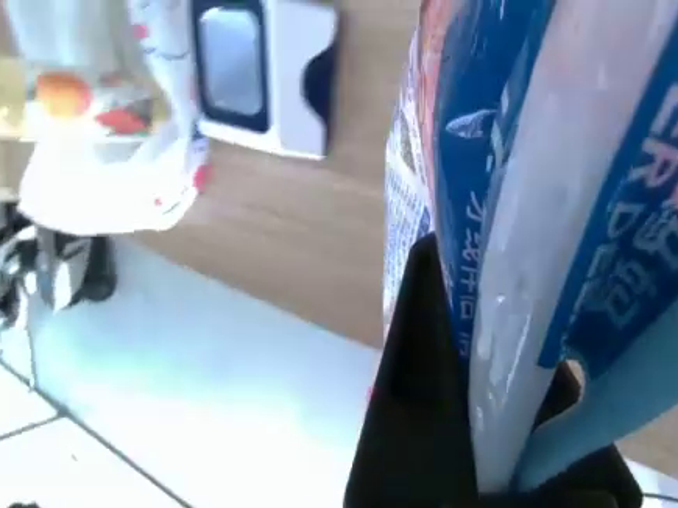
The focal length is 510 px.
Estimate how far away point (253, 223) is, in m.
0.473
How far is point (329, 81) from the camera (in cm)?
38.2
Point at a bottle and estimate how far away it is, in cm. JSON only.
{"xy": [28, 102], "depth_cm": 42.4}
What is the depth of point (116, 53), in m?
0.528
